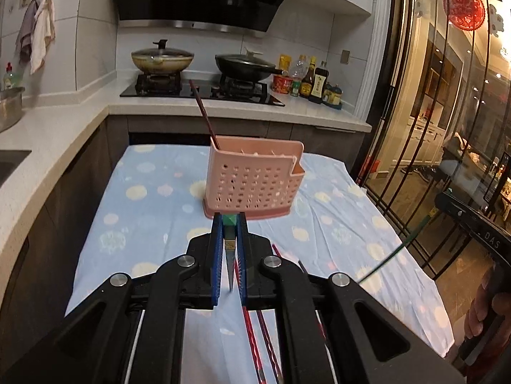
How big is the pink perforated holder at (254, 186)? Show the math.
Physical span ≈ 15.6 cm
Edge pixels: (251, 218), (257, 138)
Apparent span = √((257 − 251)² + (218 − 138)²) = 80 px
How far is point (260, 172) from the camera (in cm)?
37.1
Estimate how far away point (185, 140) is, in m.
0.89
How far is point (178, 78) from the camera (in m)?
1.07
